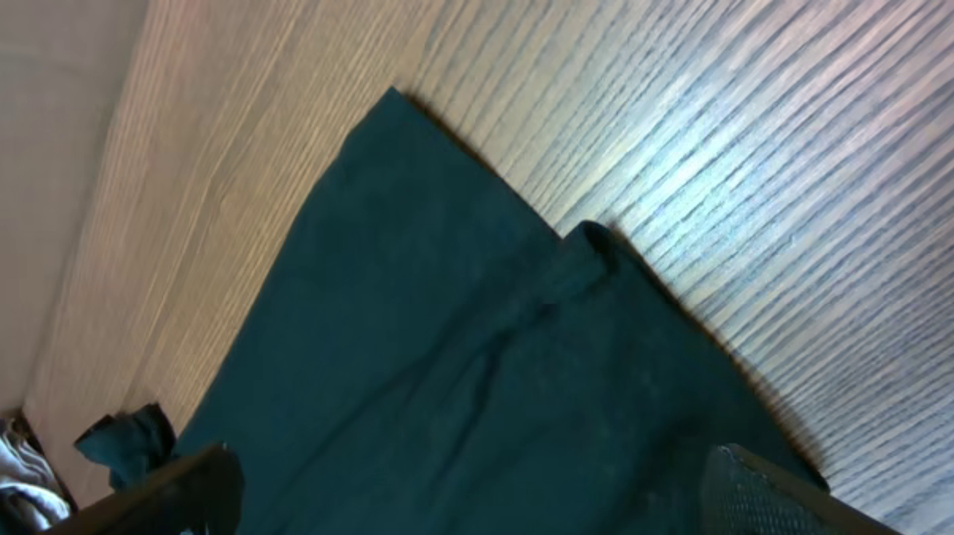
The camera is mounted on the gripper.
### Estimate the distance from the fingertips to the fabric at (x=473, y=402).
It measures 17.5 centimeters.

